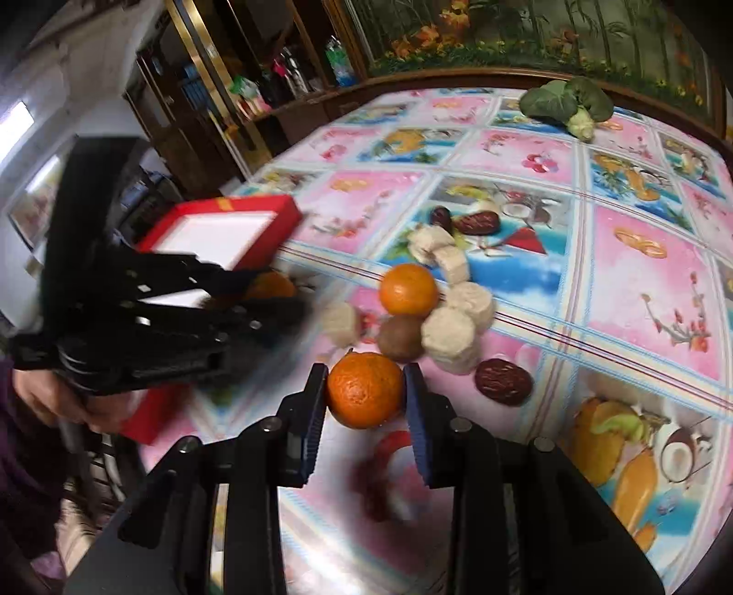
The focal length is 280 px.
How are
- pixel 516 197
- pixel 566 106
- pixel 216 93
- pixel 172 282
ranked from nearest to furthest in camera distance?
pixel 172 282 < pixel 516 197 < pixel 566 106 < pixel 216 93

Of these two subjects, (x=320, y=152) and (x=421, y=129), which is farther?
(x=320, y=152)

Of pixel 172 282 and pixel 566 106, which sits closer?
pixel 172 282

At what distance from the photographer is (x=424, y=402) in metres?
0.090

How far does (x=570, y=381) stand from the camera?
0.348ft

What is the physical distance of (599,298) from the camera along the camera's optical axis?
0.124 m

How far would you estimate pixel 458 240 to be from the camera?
18.7 centimetres

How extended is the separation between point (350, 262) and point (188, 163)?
3.883 ft

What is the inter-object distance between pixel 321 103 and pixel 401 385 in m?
1.544

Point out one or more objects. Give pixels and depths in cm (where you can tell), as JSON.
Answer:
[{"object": "brown kiwi", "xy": [400, 338], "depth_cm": 13.1}, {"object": "green leafy vegetable", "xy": [568, 105]}, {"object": "patterned tablecloth", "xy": [642, 256]}]

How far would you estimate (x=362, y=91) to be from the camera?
1.161 m

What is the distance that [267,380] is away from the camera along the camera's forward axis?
162 mm

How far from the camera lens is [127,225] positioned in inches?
99.01

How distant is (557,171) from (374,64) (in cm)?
140.4

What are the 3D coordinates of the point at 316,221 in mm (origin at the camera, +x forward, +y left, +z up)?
(262, 45, 77)

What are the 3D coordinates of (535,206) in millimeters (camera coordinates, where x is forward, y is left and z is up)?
(185, -137, 76)

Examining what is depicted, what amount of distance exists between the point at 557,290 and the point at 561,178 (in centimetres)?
14.3

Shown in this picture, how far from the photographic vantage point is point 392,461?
0.113m
